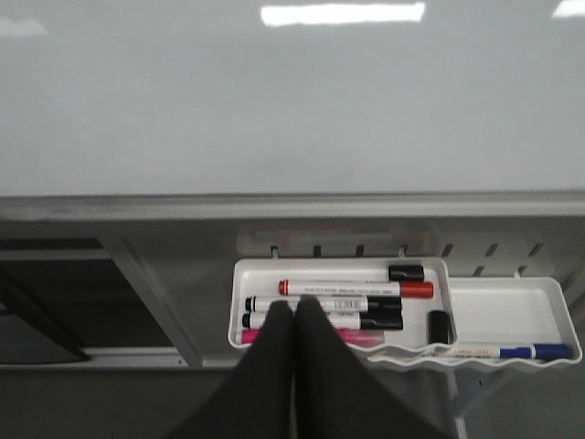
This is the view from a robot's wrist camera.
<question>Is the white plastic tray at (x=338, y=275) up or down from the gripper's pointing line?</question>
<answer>Down.</answer>
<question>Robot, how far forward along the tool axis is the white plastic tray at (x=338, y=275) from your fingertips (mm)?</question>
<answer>275 mm.</answer>
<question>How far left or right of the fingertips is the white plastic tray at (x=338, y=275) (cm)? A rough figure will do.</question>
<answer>4 cm right.</answer>
